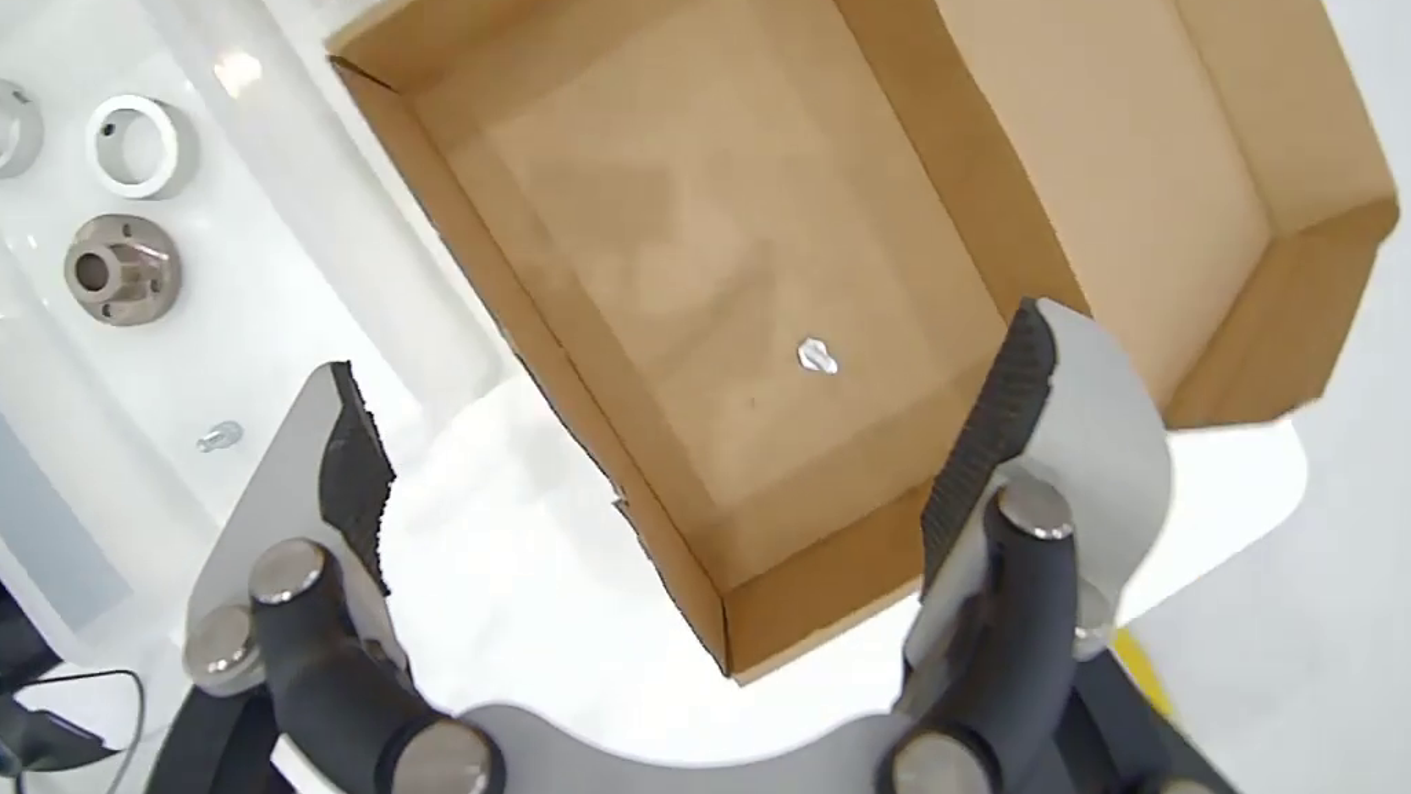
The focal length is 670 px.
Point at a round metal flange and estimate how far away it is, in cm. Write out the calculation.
Position in the image: (123, 264)
Edges: (122, 215), (122, 325)
Size in pixels = 325 − 215 = 110 px
Real size ≈ 5.4 cm
Depth = focal length × real size ÷ size in pixels = 670 × 5.4 ÷ 110 = 32.9 cm
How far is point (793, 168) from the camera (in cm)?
32.7
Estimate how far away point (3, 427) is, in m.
0.30
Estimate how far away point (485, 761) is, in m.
0.06
